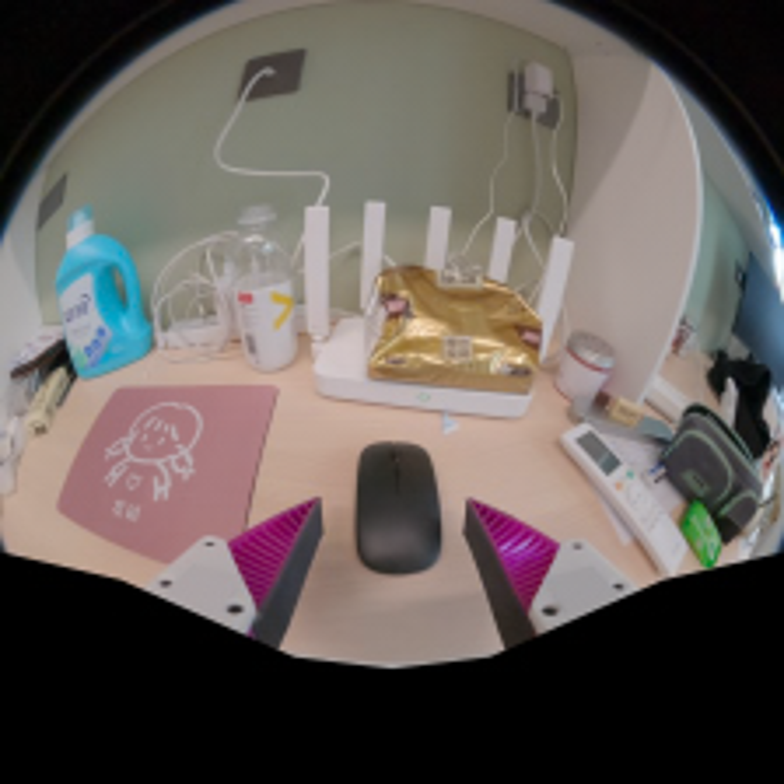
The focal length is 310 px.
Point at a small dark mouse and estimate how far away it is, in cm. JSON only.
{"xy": [397, 509], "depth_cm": 18.2}
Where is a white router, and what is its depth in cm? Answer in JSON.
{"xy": [341, 358], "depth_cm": 30.8}
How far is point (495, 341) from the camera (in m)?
0.258
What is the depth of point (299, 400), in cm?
30.2
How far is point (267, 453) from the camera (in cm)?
24.5
